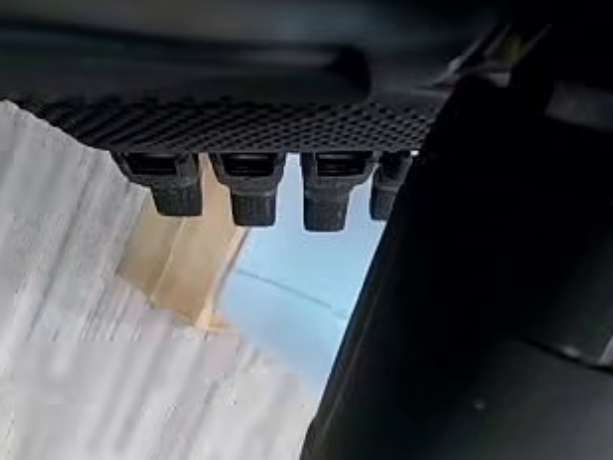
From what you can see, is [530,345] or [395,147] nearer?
[530,345]

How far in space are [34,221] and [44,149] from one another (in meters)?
0.097

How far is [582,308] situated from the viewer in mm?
47

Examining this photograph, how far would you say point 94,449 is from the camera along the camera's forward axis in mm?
1029

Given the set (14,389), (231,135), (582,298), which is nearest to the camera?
(582,298)

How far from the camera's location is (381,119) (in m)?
0.087

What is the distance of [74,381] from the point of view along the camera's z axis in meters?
0.940

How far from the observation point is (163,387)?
44.24 inches

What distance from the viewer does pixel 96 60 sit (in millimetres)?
61

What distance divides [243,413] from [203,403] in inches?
7.06

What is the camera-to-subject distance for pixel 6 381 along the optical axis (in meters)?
0.837

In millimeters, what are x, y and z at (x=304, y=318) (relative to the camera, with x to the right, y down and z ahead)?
(-5, 116, 772)

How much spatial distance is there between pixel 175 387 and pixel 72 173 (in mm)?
524

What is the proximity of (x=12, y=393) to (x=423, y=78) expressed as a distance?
941 millimetres

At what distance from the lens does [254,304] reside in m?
0.818

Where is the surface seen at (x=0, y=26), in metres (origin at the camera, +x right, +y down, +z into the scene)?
(-0.029, -0.019, 0.058)

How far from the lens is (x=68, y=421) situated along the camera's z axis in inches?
37.78

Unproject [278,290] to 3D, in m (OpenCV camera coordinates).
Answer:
(-0.040, 0.082, 0.802)

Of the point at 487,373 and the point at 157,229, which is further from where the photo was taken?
the point at 157,229

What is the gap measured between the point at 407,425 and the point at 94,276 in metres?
0.906

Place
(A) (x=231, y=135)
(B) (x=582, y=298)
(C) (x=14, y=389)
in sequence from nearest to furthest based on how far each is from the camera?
(B) (x=582, y=298) < (A) (x=231, y=135) < (C) (x=14, y=389)

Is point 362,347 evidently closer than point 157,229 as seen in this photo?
Yes

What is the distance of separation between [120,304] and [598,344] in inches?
38.42
